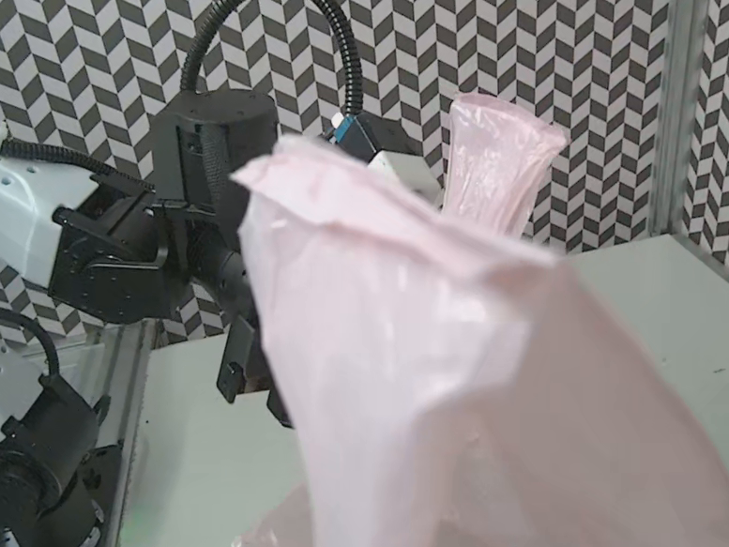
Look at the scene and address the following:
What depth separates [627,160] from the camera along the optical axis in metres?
0.848

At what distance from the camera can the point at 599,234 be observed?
2.930 feet

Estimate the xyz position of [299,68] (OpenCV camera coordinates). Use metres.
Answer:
(-0.074, -0.224, 0.710)

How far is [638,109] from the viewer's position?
81.6 centimetres

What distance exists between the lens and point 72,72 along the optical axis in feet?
2.196

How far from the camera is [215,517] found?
58.0 cm

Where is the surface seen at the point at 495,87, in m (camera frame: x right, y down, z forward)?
(0.163, -0.217, 0.768)

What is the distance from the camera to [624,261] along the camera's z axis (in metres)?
0.849

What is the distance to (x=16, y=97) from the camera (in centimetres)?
67.0

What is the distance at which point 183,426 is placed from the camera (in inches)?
26.51

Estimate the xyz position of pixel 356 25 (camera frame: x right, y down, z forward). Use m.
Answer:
(-0.008, -0.268, 0.699)

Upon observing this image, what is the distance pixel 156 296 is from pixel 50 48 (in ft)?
1.408

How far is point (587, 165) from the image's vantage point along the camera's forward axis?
2.760 ft

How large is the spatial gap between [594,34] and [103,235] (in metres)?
0.642
